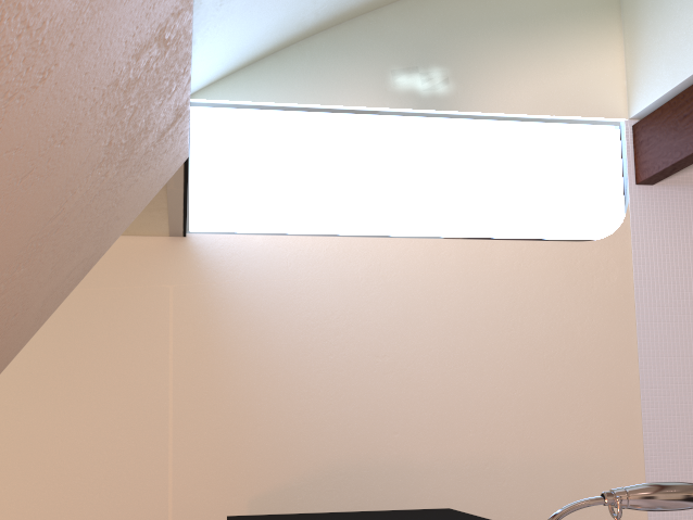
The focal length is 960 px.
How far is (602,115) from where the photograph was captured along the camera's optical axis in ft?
15.0

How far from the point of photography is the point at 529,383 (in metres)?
4.22

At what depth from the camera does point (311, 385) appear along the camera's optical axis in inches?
160

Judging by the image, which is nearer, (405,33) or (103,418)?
(103,418)

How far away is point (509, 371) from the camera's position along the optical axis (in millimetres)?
4215

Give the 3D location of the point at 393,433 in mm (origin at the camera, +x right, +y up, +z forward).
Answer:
(202, -744, 4076)

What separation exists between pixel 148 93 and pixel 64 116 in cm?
22

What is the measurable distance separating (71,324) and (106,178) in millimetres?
2799

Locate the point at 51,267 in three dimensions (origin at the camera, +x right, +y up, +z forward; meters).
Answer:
(-0.41, -0.01, 1.35)

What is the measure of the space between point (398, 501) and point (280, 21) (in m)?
2.06

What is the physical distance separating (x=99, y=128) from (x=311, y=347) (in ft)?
9.94

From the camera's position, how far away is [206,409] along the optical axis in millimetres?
3965

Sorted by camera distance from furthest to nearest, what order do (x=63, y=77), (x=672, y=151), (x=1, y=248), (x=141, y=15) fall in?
(x=672, y=151) → (x=1, y=248) → (x=141, y=15) → (x=63, y=77)

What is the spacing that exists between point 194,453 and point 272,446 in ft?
1.04

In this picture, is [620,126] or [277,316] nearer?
[277,316]

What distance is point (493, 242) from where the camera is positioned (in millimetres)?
4328

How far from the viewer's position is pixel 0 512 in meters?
3.76

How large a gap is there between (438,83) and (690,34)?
110 centimetres

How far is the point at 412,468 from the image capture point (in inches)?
160

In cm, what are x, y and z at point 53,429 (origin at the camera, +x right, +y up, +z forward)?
(-117, -68, 385)

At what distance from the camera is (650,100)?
4382mm

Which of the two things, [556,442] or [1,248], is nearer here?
[1,248]

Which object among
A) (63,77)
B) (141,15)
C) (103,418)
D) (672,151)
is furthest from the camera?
(672,151)
